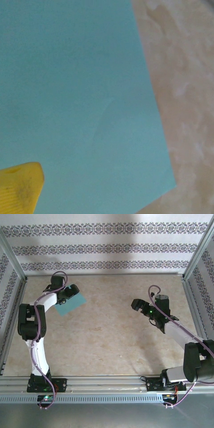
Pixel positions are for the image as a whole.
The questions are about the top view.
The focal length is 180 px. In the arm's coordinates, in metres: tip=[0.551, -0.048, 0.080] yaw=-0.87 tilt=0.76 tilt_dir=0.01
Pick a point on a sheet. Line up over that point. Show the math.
Sheet: pixel (69, 97)
Going straight down, the gripper lands at: (93, 157)
Gap right in the image: about -0.021 m
Gap up in the image: about 0.046 m
Image right, in the arm's axes = (cos(yaw), sin(yaw)) = (cos(-0.87), sin(-0.87)) = (0.645, -0.764)
Image up, in the arm's axes = (-sin(yaw), cos(yaw)) = (0.764, 0.645)
Move = gap right * image right + gap up * image up = -0.021 * (0.645, -0.764) + 0.046 * (0.764, 0.645) = (0.022, 0.046) m
Target = tip + move = (0.551, -0.048) + (0.022, 0.046) = (0.573, -0.002) m
Length of the move = sqrt(0.022^2 + 0.046^2) = 0.051 m
Lined up already (within 0.02 m)? 0.051 >= 0.02, so no
